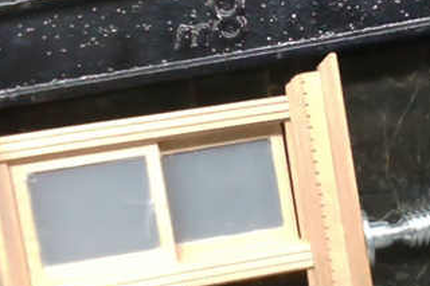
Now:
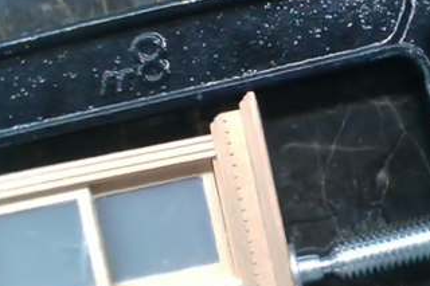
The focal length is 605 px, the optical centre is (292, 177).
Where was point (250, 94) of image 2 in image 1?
[332, 55]
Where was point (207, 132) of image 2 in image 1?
[281, 93]
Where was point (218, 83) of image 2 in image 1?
[295, 44]
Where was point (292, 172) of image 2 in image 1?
[357, 143]
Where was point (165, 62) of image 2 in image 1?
[243, 19]
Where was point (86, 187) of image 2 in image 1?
[155, 143]
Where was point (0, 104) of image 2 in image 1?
[68, 52]
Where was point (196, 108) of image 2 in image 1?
[269, 69]
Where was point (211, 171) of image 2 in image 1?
[281, 133]
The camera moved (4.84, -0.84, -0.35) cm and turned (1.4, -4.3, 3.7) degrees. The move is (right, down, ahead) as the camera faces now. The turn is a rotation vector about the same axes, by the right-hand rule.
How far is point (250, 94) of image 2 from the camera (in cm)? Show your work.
Match in image 1: (332, 55)
Lens distortion: small
With the camera's turn undone = (332, 55) rotated by (-1.4, 4.3, -3.7) degrees = (370, 66)
Parallax in x = 370 − 250 = 120 px
Pixels from centre = 370 − 292 = 78 px
Depth = (focal length × move right − pixels from centre × move ahead) / parallax = (605 × 4.84 − 78 × (-0.35)) / 120 = (2928.2 − (-27.3)) / 120 = 2955.5 / 120 = 24.6 cm
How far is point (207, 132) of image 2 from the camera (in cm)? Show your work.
Match in image 1: (281, 93)
Lens distortion: small
With the camera's turn undone = (281, 93) rotated by (-1.4, 4.3, -3.7) degrees = (321, 107)
Parallax in x = 321 − 207 = 114 px
Pixels from centre = 321 − 292 = 29 px
Depth = (focal length × move right − pixels from centre × move ahead) / parallax = (605 × 4.84 − 29 × (-0.35)) / 114 = (2928.2 − (-10.15)) / 114 = 2938.35 / 114 = 25.8 cm
